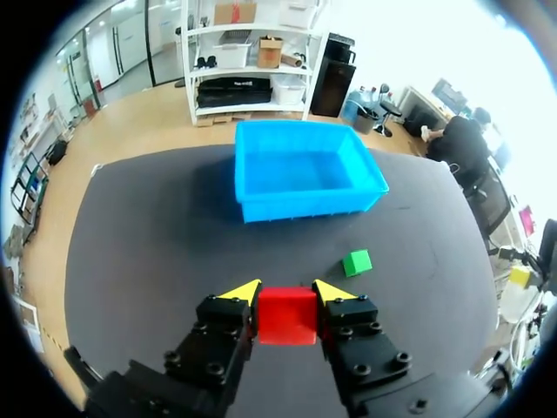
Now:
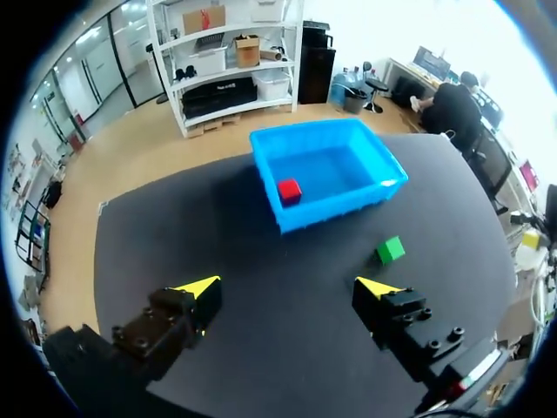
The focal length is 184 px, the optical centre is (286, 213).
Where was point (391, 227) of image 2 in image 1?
[362, 239]
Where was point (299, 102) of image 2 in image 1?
[311, 112]
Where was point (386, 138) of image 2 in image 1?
[381, 155]
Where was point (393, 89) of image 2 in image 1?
[407, 116]
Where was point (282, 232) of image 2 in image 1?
[245, 220]
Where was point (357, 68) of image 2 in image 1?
[374, 89]
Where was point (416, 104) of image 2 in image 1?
[426, 133]
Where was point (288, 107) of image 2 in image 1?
[299, 115]
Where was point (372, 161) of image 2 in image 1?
[356, 170]
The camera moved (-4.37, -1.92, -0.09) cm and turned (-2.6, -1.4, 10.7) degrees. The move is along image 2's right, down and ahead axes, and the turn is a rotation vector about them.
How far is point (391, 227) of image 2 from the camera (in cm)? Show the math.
In image 1: (362, 239)
Lens distortion: too large to triangulate
Estimated depth ~ 28.6 cm
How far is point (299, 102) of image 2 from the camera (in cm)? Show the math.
In image 1: (311, 112)
Lens distortion: too large to triangulate
Estimated depth ~ 170.9 cm
